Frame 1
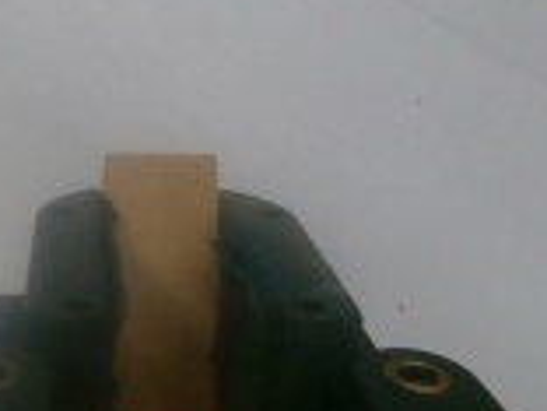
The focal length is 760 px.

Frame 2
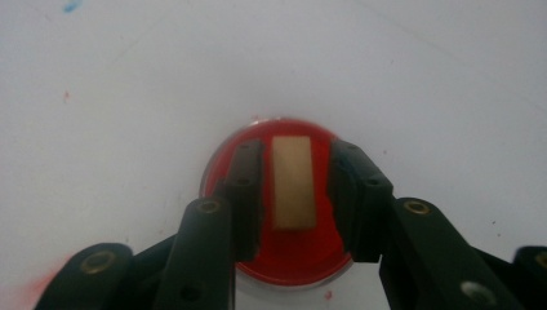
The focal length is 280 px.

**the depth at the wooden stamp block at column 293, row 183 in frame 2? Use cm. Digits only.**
9.8

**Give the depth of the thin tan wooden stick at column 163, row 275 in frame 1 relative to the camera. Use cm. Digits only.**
10.0

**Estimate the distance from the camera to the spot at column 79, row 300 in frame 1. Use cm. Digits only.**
8.0

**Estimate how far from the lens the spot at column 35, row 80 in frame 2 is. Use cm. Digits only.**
14.8

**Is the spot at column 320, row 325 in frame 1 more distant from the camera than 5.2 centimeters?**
yes

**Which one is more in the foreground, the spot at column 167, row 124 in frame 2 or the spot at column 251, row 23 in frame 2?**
spot at column 167, row 124 in frame 2

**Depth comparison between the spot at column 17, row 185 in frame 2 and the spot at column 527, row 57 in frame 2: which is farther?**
spot at column 527, row 57 in frame 2

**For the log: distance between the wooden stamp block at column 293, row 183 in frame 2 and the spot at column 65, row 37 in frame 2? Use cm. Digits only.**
15.8

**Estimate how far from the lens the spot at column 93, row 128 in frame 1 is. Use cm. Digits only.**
19.4

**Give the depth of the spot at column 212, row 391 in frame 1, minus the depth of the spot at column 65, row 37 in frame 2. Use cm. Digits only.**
-6.0

